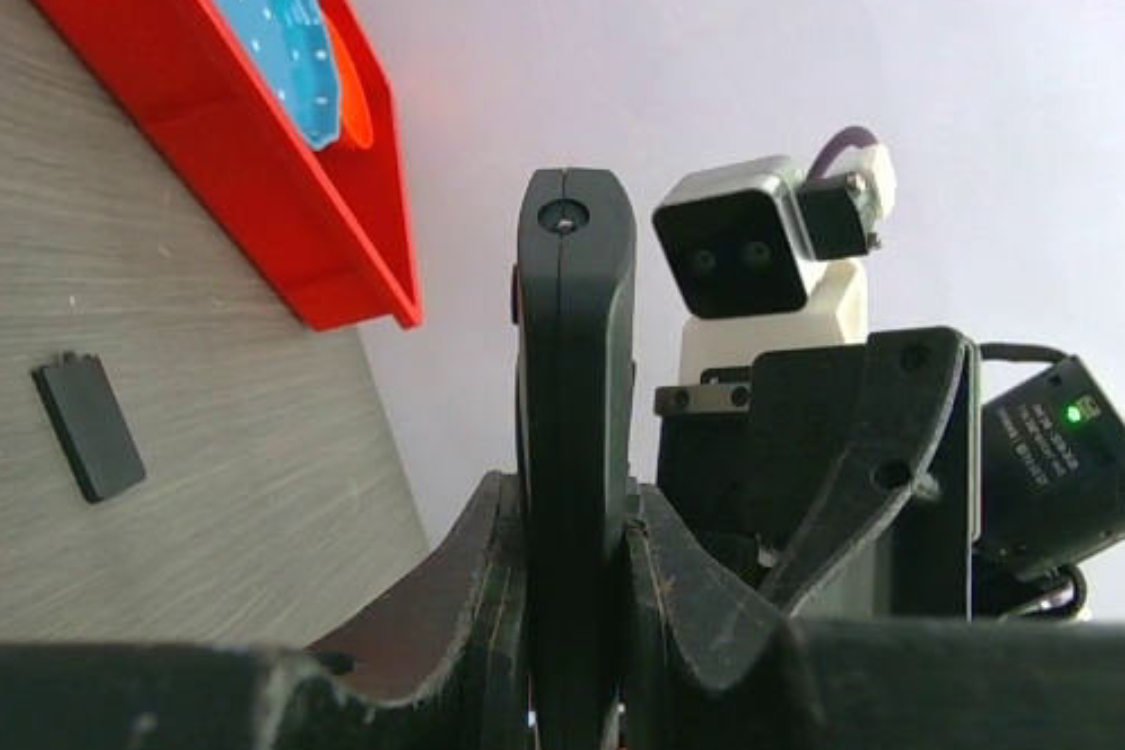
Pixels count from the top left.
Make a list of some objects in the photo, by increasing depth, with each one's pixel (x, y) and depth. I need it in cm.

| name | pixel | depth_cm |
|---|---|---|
| black rectangular object | [836, 224] | 24.9 |
| black rectangular object | [730, 256] | 25.8 |
| black rectangular object | [77, 396] | 34.8 |
| orange plastic object | [358, 125] | 70.0 |

